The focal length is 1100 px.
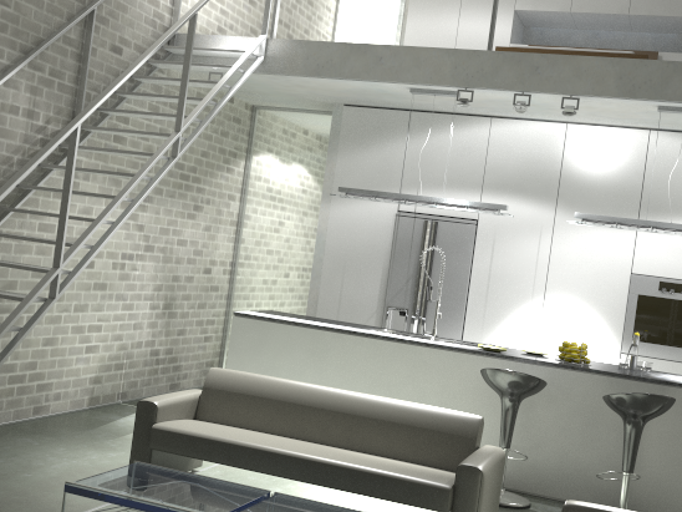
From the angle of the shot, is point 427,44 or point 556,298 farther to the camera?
point 427,44

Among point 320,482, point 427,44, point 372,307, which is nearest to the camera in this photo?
point 320,482

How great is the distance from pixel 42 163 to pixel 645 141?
17.3 ft

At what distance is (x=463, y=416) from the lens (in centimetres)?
675

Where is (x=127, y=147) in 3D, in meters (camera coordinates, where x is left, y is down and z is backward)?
(1.79, -0.91, -9.14)

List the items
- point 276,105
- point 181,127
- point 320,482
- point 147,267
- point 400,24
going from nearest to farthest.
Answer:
point 320,482, point 181,127, point 147,267, point 276,105, point 400,24

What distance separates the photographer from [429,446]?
6.69 meters

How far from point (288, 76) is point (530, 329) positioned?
3.15m

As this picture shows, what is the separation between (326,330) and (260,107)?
3.73 metres

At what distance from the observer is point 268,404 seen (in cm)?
701

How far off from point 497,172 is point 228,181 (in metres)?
2.77

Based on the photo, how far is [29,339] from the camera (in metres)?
8.06

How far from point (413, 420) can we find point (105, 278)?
3.41 metres

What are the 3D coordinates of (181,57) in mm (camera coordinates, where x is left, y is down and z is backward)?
(1404, -1742, -9595)

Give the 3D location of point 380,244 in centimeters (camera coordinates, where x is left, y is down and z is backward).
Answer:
(-37, -11, -1058)

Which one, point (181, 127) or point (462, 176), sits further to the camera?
point (462, 176)

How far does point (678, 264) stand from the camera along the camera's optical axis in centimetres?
983

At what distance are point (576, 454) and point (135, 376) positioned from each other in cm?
392

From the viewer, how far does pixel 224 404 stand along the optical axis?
708 cm

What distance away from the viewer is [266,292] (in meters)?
11.6

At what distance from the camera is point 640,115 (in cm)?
928

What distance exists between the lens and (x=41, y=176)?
788cm
